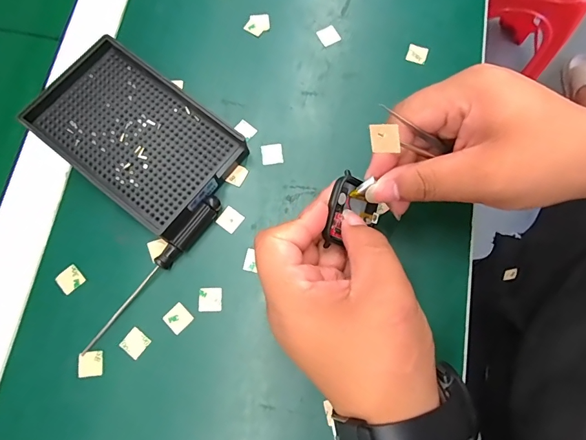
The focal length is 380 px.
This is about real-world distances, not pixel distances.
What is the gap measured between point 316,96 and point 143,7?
0.551 ft

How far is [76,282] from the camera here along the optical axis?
0.853 feet

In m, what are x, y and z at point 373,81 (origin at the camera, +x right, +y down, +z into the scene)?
(0.064, -0.111, 0.303)

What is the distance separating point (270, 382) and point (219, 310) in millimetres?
58

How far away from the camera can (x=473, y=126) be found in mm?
198

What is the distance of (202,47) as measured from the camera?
1.014 ft

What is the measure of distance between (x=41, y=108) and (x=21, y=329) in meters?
0.155

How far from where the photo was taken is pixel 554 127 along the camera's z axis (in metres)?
0.190

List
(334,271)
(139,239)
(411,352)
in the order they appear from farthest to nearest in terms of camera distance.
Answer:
(139,239) → (334,271) → (411,352)

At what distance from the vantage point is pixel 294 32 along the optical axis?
314 mm

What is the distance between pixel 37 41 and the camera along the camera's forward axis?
77.2 cm

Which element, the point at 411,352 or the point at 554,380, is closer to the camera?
the point at 411,352

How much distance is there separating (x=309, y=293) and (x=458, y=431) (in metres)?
0.102

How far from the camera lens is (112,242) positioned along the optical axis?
10.55 inches

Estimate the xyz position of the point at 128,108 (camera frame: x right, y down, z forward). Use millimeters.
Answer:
(-121, -82, 278)

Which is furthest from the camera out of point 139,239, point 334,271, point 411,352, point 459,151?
point 139,239

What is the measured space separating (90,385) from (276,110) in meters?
0.232

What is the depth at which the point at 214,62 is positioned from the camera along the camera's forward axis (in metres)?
0.305

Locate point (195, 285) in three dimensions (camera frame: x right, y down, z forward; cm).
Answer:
(-6.7, 4.5, 26.1)

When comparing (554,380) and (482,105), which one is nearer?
(482,105)

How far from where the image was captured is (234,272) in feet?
0.869

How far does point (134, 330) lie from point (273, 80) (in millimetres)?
211

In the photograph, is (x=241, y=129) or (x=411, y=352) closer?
(x=411, y=352)
